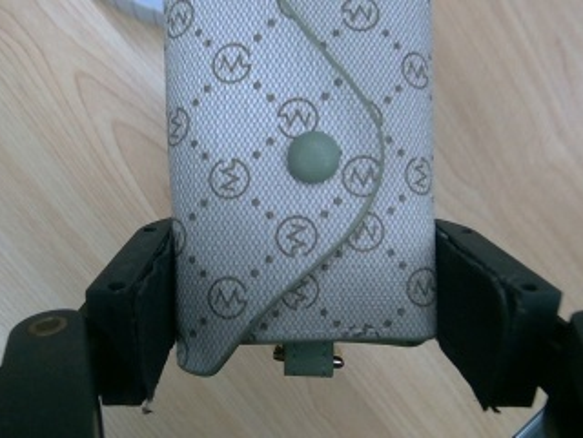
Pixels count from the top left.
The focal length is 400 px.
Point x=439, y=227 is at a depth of 0.089 metres.
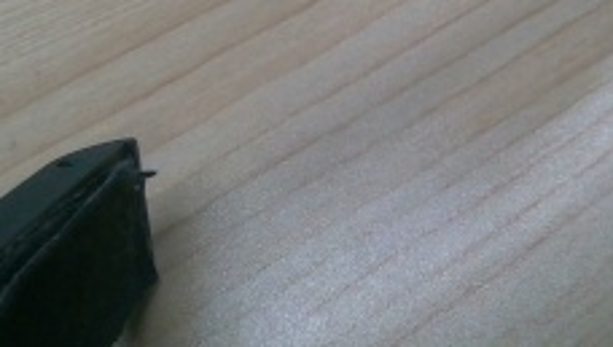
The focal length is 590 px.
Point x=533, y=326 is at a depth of 0.090 metres.
